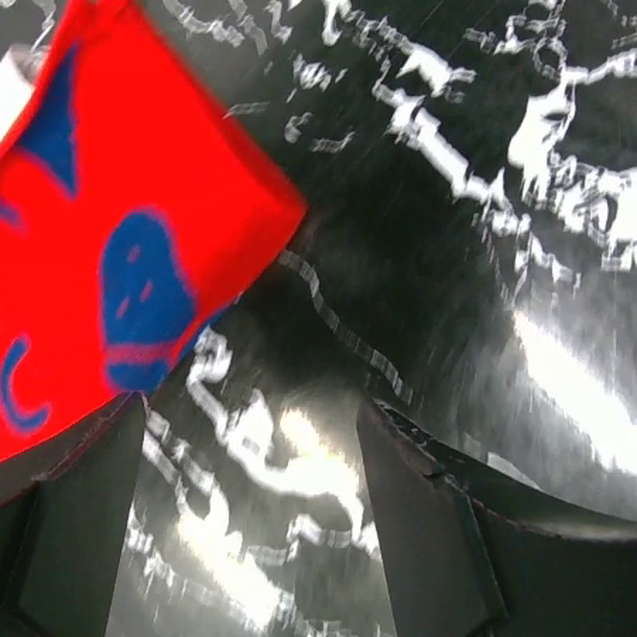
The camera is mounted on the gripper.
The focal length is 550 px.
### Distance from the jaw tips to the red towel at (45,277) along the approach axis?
8.1 cm

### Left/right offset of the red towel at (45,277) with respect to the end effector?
left by 8.5 cm

